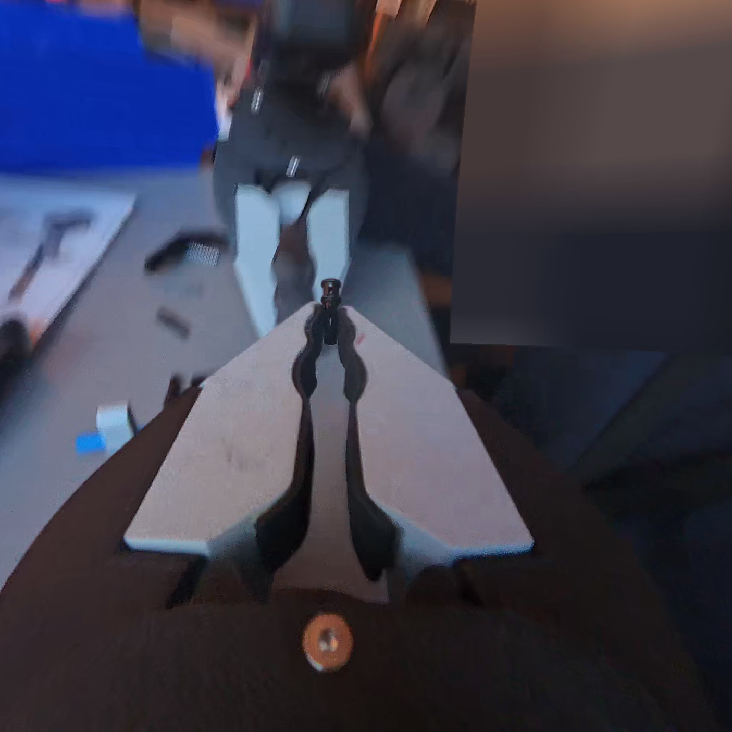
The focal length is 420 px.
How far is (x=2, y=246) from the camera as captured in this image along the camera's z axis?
266 mm

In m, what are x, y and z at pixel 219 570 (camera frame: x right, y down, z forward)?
(-0.021, 0.029, 0.060)

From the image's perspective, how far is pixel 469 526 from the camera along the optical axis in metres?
0.070

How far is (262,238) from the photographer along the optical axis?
0.244 meters

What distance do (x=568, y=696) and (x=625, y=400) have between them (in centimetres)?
21.6

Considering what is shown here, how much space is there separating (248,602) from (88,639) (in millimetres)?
20

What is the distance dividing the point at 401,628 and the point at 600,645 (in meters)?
0.026

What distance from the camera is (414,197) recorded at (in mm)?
388

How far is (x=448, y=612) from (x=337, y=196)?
0.803ft

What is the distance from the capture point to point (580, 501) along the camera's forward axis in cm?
7.5

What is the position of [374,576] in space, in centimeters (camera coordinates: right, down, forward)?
(0.3, 8.9, 18.3)

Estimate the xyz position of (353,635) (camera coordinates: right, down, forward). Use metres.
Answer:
(-0.002, 0.032, 0.052)

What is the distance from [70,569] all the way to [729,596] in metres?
0.210

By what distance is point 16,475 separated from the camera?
0.566ft

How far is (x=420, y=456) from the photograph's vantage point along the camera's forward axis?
8.1cm

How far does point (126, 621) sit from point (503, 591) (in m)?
0.051

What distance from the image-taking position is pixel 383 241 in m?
0.409

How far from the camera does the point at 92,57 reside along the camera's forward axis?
0.311 metres
